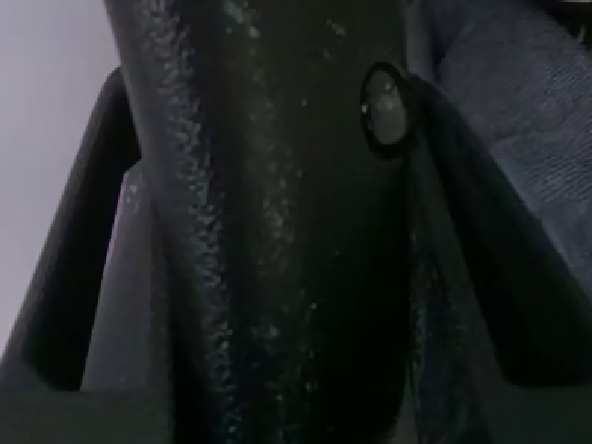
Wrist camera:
what is distance of the point at [14, 399] to the camera
Round it. 3 in
Who is nearer to the camera, the point at [567, 152] or the point at [67, 155]? the point at [567, 152]
the depth at the point at [43, 220]? Round it. 12 in
I want to know how far the point at [14, 399] is from the point at [67, 155]. Round it. 9 in
The point at [320, 162] and the point at [3, 61]: which of them is farther from the lens? the point at [3, 61]
How far off is the point at [28, 103] from whoever took this picture? Round it. 11 in
What's the as-the-crow-flies distance from the point at [320, 162] to the point at [567, 152]? Round it. 7 in
Quick check: how far is the point at [43, 220] from the point at [3, 61]? Round it. 2 in
